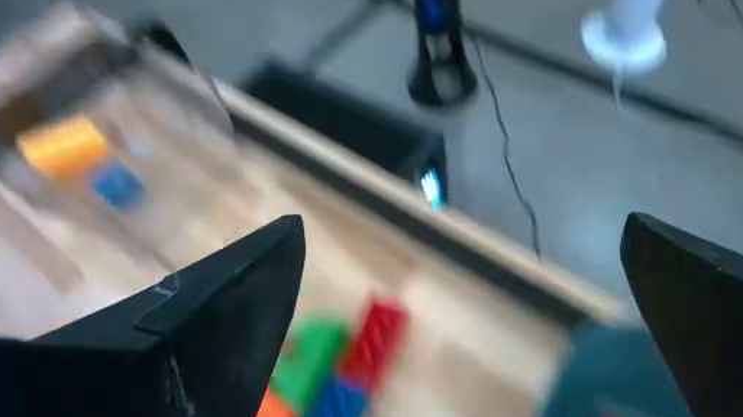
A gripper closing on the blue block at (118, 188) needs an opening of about 0.044 m.
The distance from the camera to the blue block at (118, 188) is 0.444 m.
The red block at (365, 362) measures 0.030 m across.
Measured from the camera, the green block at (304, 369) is 0.329 m away.
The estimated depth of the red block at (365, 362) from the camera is 0.339 m.
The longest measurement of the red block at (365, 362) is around 0.061 m.
